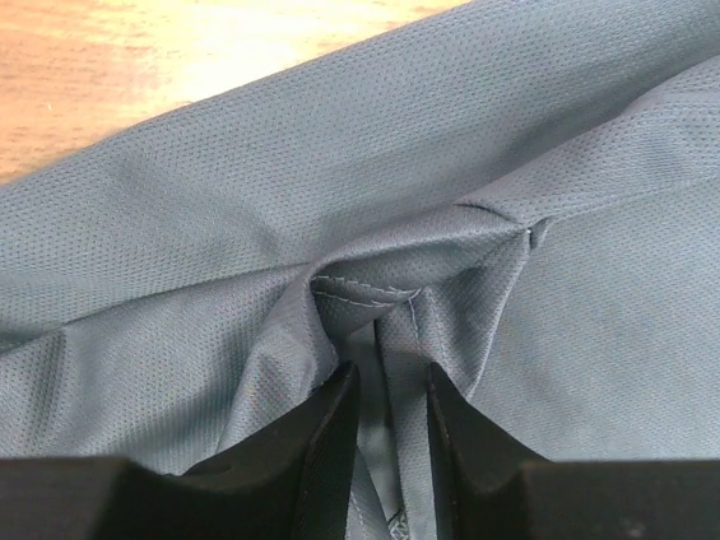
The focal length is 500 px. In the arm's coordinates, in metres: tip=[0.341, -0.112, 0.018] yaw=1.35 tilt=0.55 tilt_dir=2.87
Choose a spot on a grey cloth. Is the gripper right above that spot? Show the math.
Grey cloth: pixel (551, 200)
Going straight down, the gripper lands at: (389, 374)
Gap right in the image ≈ 0.037 m
Gap up in the image ≈ 0.053 m
Image right, in the arm's axes = (cos(yaw), sin(yaw)) = (cos(1.35), sin(1.35)) = (0.219, 0.976)
Image up, in the arm's axes = (-sin(yaw), cos(yaw)) = (-0.976, 0.219)
Move = gap right · image right + gap up · image up = 0.037 · (0.219, 0.976) + 0.053 · (-0.976, 0.219) = (-0.044, 0.048) m
Goal = tip + move = (0.341, -0.112) + (-0.044, 0.048) = (0.297, -0.064) m
Distance to move = √((-0.044)² + 0.048²) = 0.065 m
Lined up (within 0.02 m)? 0.065 ≥ 0.02, so no
